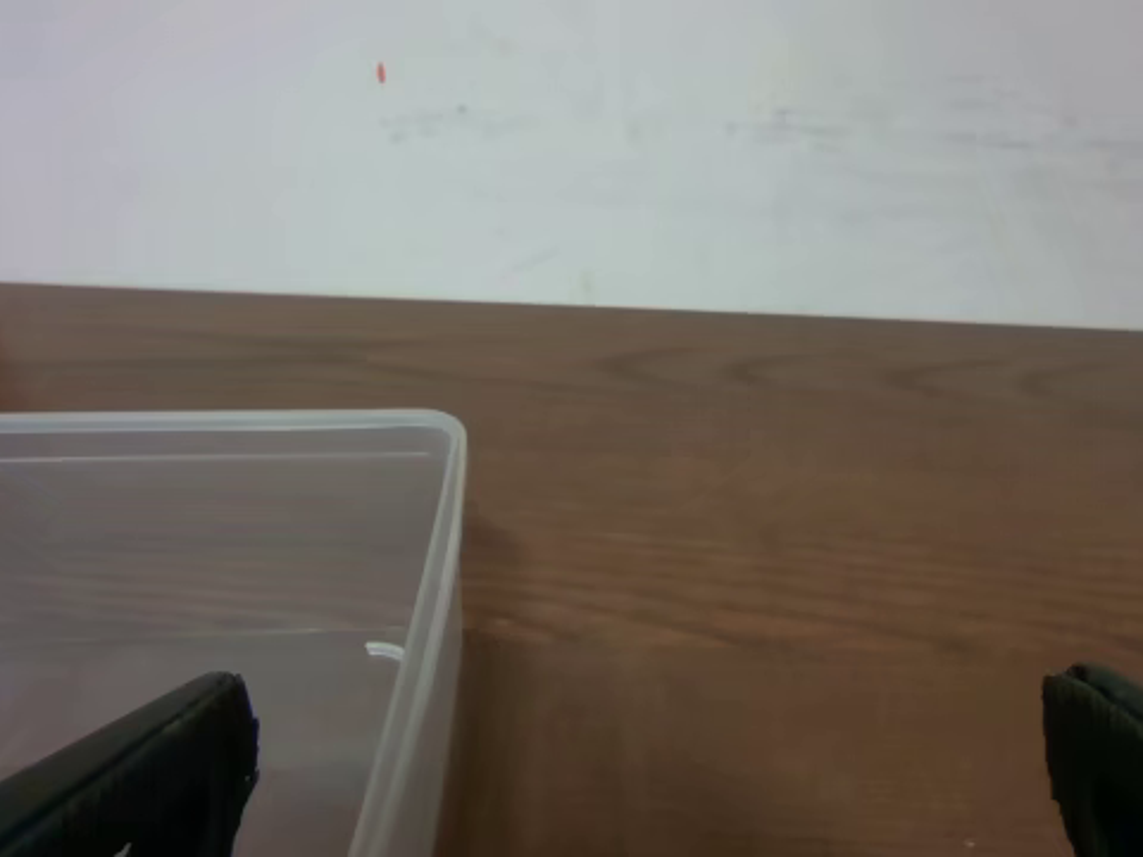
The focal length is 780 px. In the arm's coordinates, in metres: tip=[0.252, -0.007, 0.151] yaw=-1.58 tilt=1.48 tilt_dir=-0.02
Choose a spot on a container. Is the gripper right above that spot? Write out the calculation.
Container: pixel (151, 548)
Going straight down, the gripper lands: below the image
Gap right in the image: about -0.233 m
Gap up in the image: about 0.211 m
Image right, in the arm's axes = (cos(yaw), sin(yaw)) = (cos(-1.58), sin(-1.58)) = (-0.009, -1.000)
Image up, in the arm's axes = (-sin(yaw), cos(yaw)) = (1.000, -0.009)
Move = gap right * image right + gap up * image up = -0.233 * (-0.009, -1.000) + 0.211 * (1.000, -0.009) = (0.213, 0.231) m
Target = tip + move = (0.252, -0.007) + (0.213, 0.231) = (0.465, 0.224) m
Length of the move = sqrt(0.213^2 + 0.231^2) = 0.314 m
Lined up (within 0.02 m)? 0.314 >= 0.02, so no
